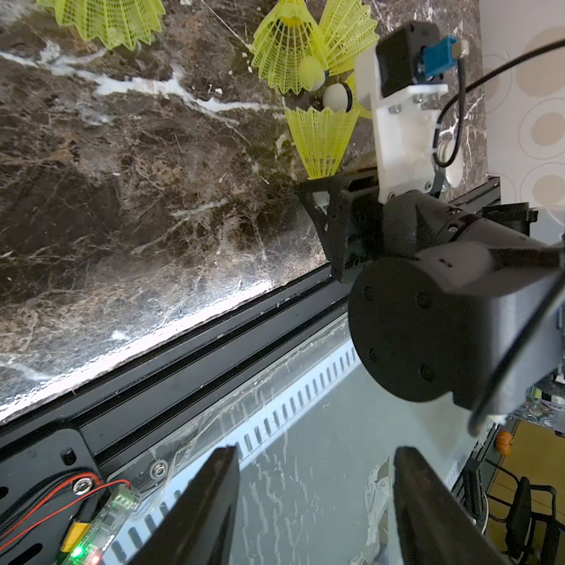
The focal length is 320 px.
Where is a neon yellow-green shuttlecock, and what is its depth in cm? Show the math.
Location: (288, 38)
Opposite edges: (256, 67), (320, 29)
Size in pixels = √((320 - 256)² + (67 - 29)²) = 74 px
Real size ≈ 6.0 cm
Depth = focal length × real size / size in pixels = 320 × 6.0 / 74 = 25.9 cm
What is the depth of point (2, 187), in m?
0.17
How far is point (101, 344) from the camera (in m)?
0.21
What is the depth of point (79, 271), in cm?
19.6
